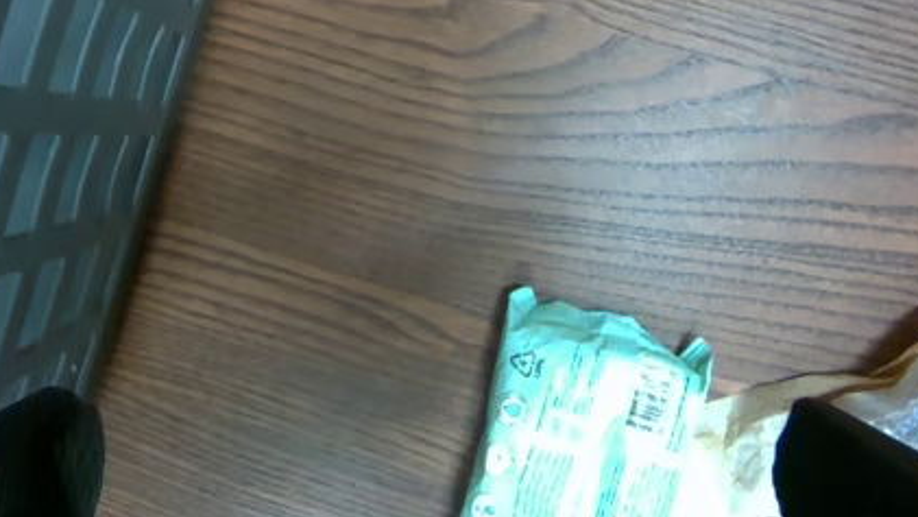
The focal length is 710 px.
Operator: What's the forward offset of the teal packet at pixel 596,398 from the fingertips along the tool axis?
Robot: The teal packet at pixel 596,398: 12.6 cm.
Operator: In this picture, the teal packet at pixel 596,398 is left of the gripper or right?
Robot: Right, no doubt.
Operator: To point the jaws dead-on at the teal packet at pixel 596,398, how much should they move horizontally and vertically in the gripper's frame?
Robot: Shift 6.2 cm right and 11.2 cm down.
